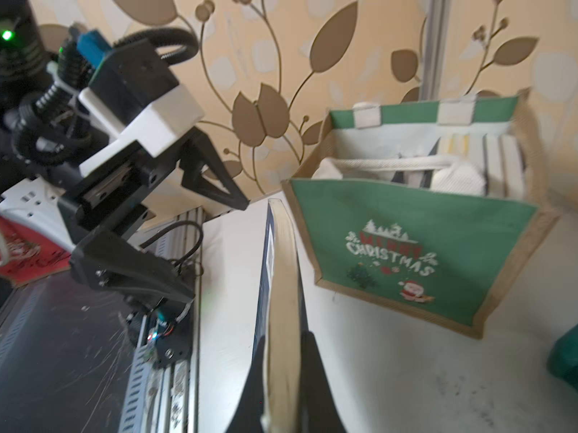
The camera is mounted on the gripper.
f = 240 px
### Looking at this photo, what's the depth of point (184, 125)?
0.135 m

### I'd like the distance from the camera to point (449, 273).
0.306 m

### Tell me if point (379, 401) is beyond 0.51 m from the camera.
no

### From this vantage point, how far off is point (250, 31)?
0.524 m

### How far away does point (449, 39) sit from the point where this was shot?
0.590 m

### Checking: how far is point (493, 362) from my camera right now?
0.333 m

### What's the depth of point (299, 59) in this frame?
0.583 m

